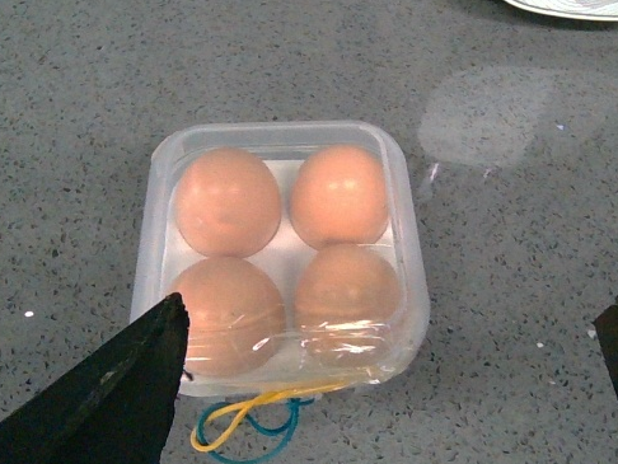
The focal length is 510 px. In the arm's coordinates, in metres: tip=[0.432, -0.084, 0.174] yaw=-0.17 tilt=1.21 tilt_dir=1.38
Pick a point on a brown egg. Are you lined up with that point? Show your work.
Brown egg: at (229, 200)
Spot straight below the gripper: (342, 457)
Offset right in the image ≈ -0.047 m
Offset up in the image ≈ 0.067 m
Image right, in the arm's axes = (cos(yaw), sin(yaw)) = (cos(-0.17), sin(-0.17)) = (0.986, -0.169)
Image up, in the arm's axes = (-sin(yaw), cos(yaw)) = (0.169, 0.986)
Move = offset right × image right + offset up × image up = -0.047 × (0.986, -0.169) + 0.067 × (0.169, 0.986) = (-0.035, 0.074) m
Goal = tip + move = (0.432, -0.084) + (-0.035, 0.074) = (0.397, -0.010) m
Distance to move = √((-0.035)² + 0.074²) = 0.082 m
Lined up (within 0.02 m)? 0.082 ≥ 0.02, so no
